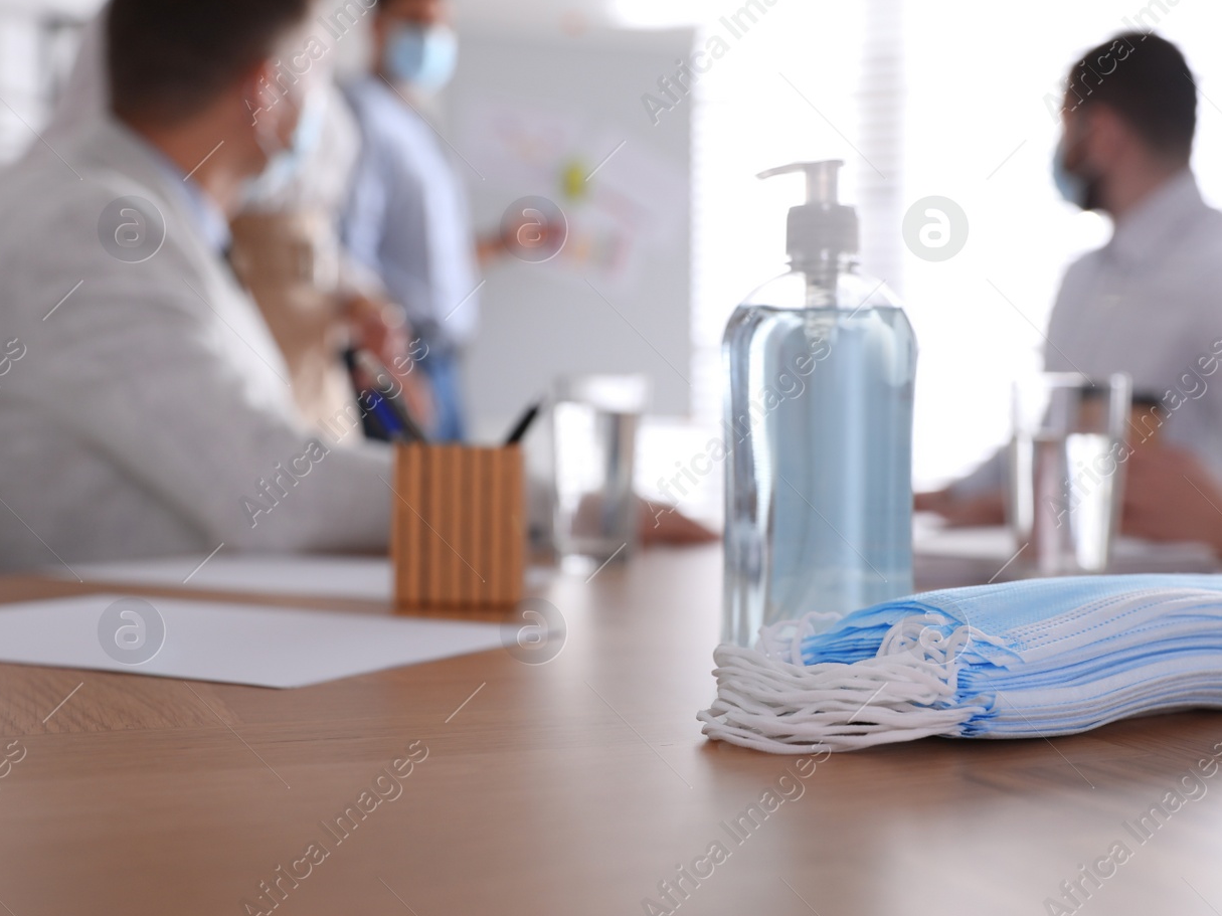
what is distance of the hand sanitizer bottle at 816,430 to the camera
about 68.6 cm
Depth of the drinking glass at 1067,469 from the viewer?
about 100.8 cm
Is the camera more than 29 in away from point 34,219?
yep
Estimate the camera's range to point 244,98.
about 132.1 cm
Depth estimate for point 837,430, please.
about 68.6 cm
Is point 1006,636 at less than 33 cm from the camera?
nope
